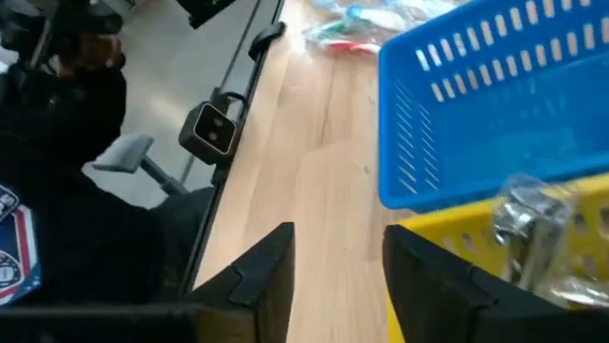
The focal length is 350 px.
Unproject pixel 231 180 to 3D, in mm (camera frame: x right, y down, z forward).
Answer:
(-71, 9, 337)

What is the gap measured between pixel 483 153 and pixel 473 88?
0.145 ft

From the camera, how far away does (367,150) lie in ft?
0.819

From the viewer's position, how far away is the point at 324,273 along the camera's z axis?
0.707 ft

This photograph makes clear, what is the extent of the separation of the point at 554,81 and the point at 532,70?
13 millimetres

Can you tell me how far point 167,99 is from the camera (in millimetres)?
3469

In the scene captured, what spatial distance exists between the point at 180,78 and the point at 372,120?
3.657 m

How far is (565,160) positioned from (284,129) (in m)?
0.222

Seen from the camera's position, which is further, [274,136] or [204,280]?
[274,136]

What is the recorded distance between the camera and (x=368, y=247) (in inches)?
8.14

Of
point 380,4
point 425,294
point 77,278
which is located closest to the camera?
point 425,294

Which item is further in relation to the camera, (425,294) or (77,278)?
(77,278)

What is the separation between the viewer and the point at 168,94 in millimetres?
3509

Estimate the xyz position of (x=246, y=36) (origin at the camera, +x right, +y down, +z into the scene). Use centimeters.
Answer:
(-51.8, -120.2, 310.0)

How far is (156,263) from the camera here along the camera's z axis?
63.8cm

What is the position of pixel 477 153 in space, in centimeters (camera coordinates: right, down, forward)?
(9.8, -1.0, 19.4)

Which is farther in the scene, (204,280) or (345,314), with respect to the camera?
(204,280)

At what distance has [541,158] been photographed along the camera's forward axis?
0.565 feet

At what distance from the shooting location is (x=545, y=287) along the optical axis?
12.5 centimetres

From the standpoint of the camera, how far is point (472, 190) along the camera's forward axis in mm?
126

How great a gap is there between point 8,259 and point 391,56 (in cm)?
47.4

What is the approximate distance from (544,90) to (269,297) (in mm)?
198

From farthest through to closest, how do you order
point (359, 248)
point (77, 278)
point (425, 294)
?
1. point (77, 278)
2. point (359, 248)
3. point (425, 294)
